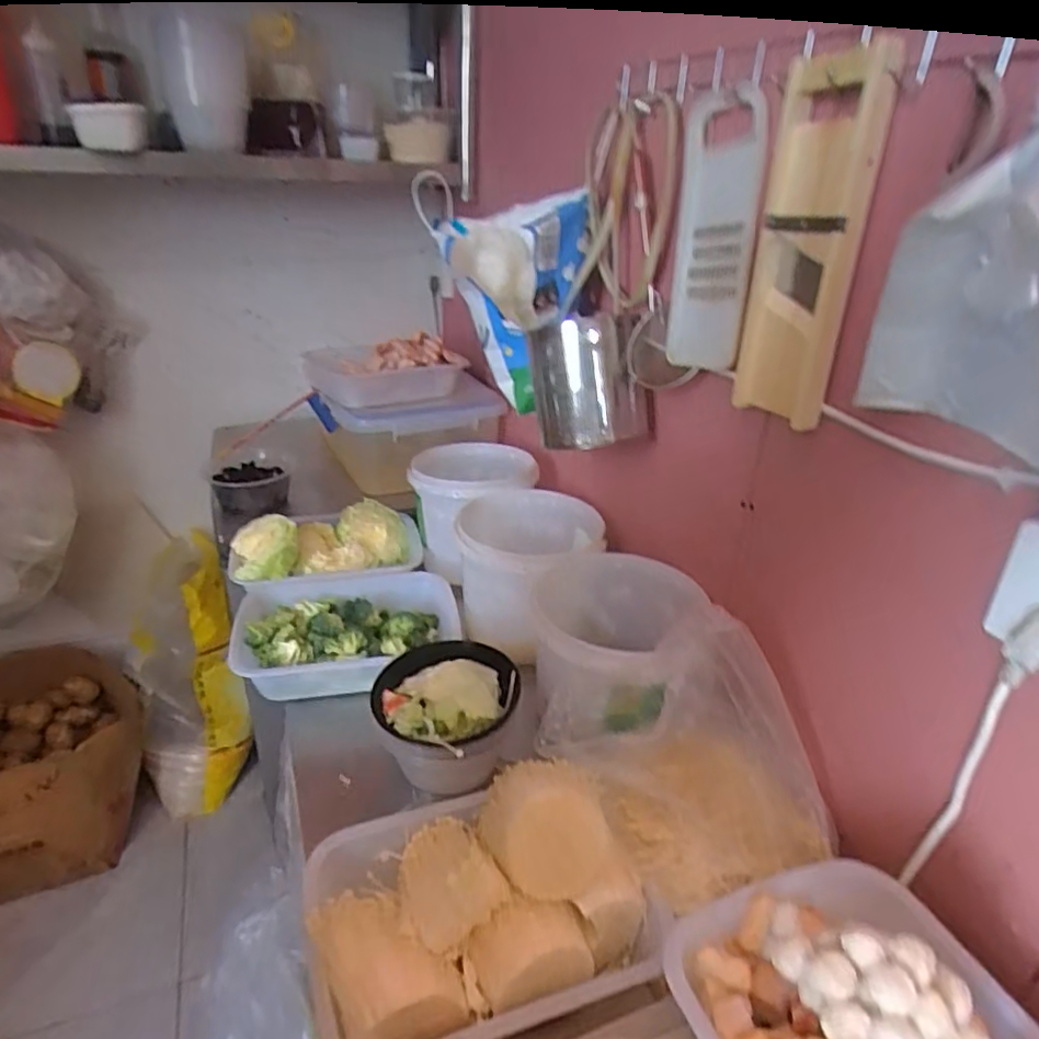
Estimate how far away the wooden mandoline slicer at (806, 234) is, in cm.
59.6
